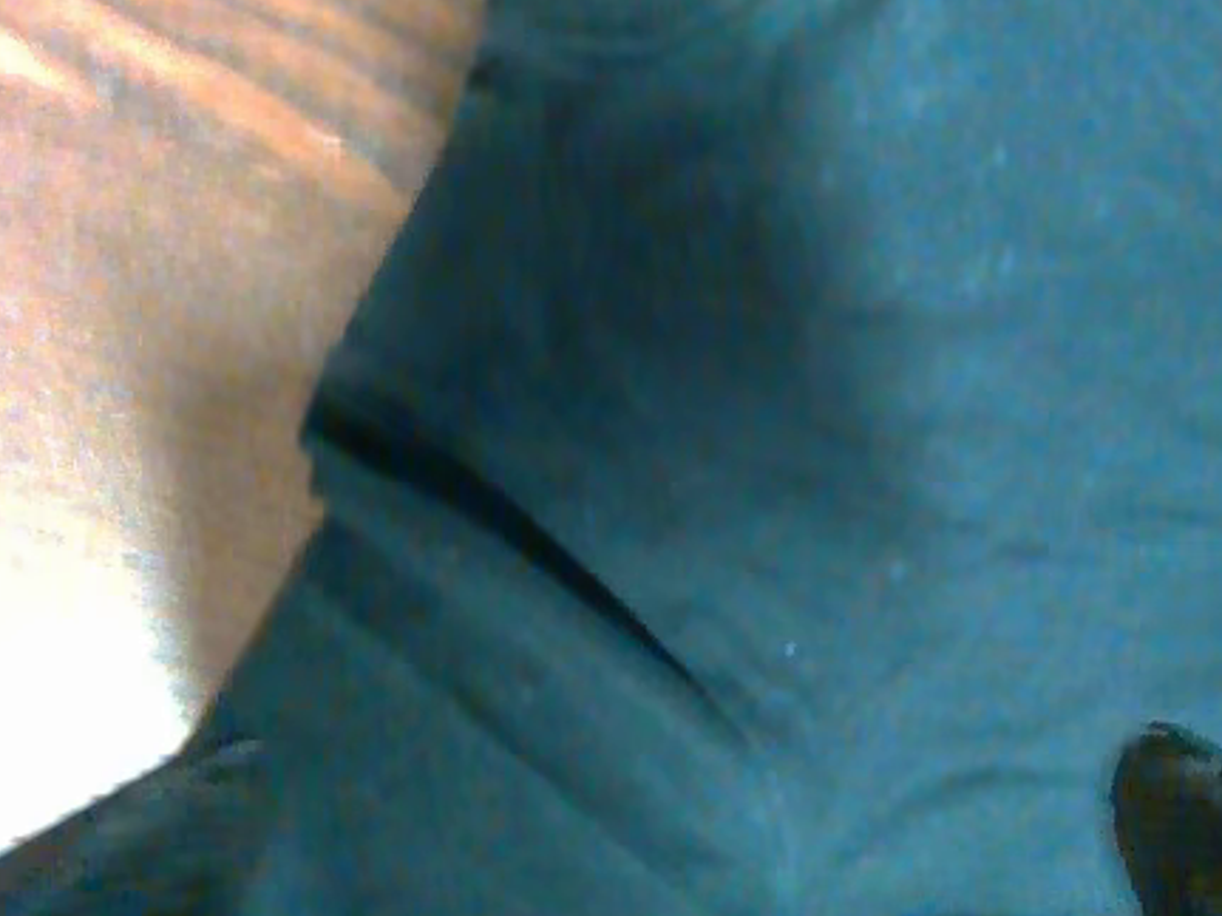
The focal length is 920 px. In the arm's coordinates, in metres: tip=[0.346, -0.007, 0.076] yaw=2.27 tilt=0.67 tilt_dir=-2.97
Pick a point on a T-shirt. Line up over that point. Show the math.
T-shirt: at (954, 395)
Going straight down, the gripper lands at: (515, 672)
Error right in the picture ≈ 0.101 m
Error up in the picture ≈ 0.060 m
Picture right, in the arm's axes = (cos(yaw), sin(yaw)) = (cos(2.27), sin(2.27)) = (-0.644, 0.765)
Picture up, in the arm's axes = (-sin(yaw), cos(yaw)) = (-0.765, -0.644)
Move = error right * picture right + error up * picture up = 0.101 * (-0.644, 0.765) + 0.060 * (-0.765, -0.644) = (-0.111, 0.039) m
Target = tip + move = (0.346, -0.007) + (-0.111, 0.039) = (0.235, 0.032) m
Distance to move = sqrt((-0.111)^2 + 0.039^2) = 0.118 m
Already lined up (within 0.02 m)? 0.118 >= 0.02, so no
